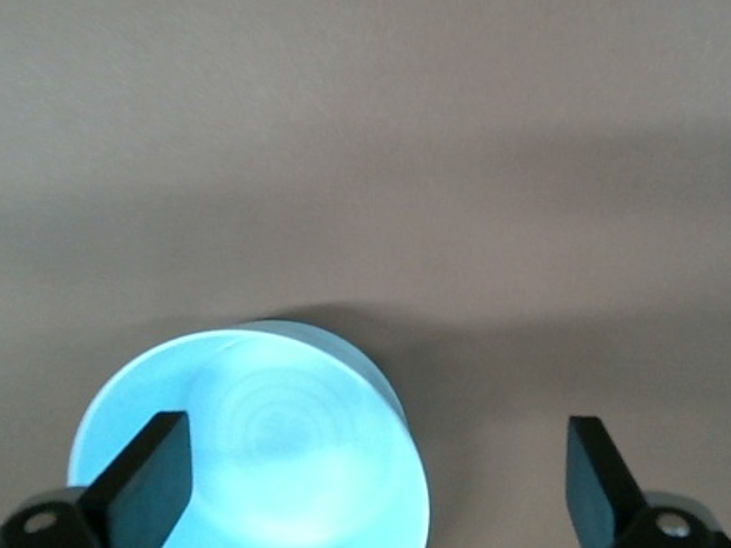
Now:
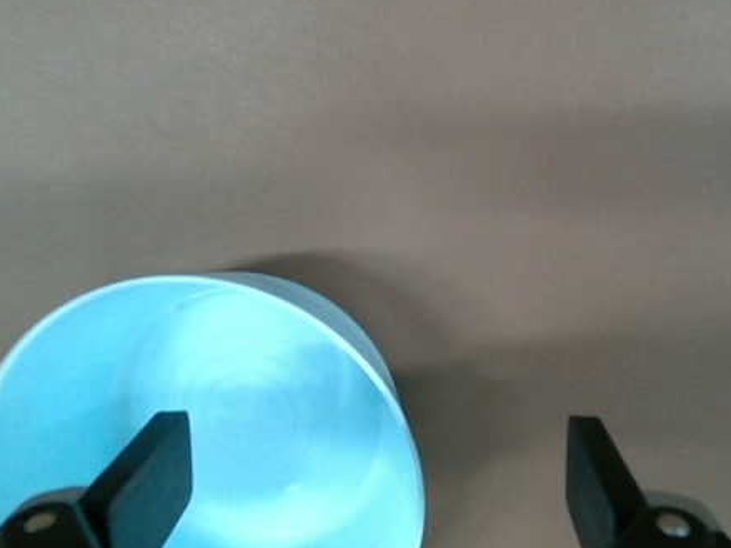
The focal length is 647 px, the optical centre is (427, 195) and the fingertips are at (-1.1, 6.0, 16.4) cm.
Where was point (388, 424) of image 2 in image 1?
[398, 441]
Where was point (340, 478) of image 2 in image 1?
[357, 489]
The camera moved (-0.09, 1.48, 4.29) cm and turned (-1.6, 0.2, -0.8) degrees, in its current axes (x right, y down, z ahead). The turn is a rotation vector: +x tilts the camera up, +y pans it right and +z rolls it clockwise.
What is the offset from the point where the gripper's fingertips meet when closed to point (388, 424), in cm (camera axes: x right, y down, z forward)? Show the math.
In image 1: (398, 441)
Lens distortion: small
Corrected for the turn = (398, 441) rotated by (1.6, -0.2, 0.8) degrees = (393, 420)
Disparity in x = 393 - 388 = 5 px, too small to triangulate
Depth: about 19.8 cm
Right of the camera = (x - centre x) * depth / focal length = (388 - 427) * 19.8 / 647 = -1.2 cm
Down from the camera = (y - centre y) * depth / focal length = (424 - 195) * 19.8 / 647 = 7.0 cm
Offset = (right, down, depth) - fingertips = (-1.2, 7.0, 19.8) - (-1.1, 6.0, 16.4) = (-0.1, 1.0, 3.4) cm
Between the fingers? no
